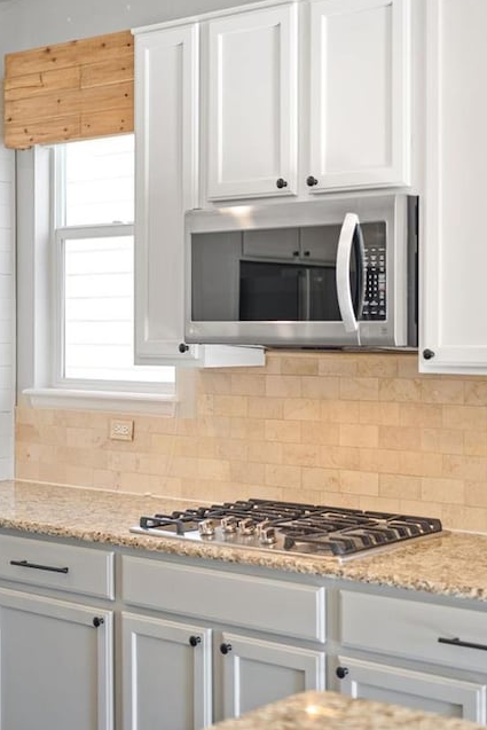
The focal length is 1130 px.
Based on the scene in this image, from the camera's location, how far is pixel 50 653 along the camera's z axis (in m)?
3.71

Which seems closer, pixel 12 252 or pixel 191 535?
pixel 191 535

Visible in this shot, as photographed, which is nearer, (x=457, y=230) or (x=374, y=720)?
(x=374, y=720)

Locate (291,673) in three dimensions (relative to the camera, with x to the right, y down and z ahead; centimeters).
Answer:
(13, 83, 307)

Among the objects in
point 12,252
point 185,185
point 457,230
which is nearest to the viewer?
point 457,230

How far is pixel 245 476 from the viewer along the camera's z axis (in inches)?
157

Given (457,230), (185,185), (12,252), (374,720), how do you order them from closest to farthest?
(374,720), (457,230), (185,185), (12,252)

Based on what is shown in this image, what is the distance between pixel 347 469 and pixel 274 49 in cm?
137

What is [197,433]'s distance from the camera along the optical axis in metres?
4.13

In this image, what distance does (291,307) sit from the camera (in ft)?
10.9

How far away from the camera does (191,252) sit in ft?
11.8

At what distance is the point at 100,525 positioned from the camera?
363 cm

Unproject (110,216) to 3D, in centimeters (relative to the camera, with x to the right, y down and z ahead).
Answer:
(-53, -60, 453)

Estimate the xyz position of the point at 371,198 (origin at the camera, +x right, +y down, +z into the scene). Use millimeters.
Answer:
(360, -466, 3142)

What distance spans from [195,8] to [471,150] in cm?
148

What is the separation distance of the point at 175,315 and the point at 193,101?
0.70 m

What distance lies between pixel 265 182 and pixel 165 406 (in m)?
1.10

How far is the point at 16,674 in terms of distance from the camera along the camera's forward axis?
12.5 ft

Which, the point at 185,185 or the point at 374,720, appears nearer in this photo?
the point at 374,720

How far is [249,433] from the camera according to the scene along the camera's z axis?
13.0ft

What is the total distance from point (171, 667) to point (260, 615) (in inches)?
15.8

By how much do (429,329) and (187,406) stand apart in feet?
4.26

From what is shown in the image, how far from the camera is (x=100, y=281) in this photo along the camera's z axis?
4559 millimetres
